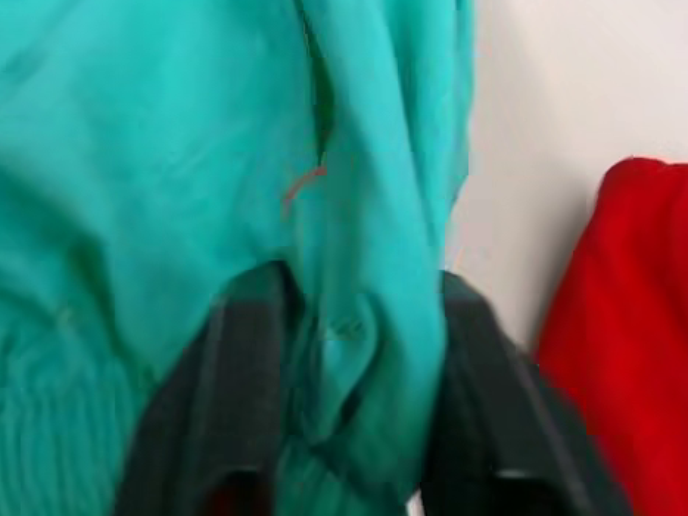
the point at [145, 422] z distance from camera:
0.07 m
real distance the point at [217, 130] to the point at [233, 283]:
0.04 m
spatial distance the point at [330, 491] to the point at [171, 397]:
0.03 m
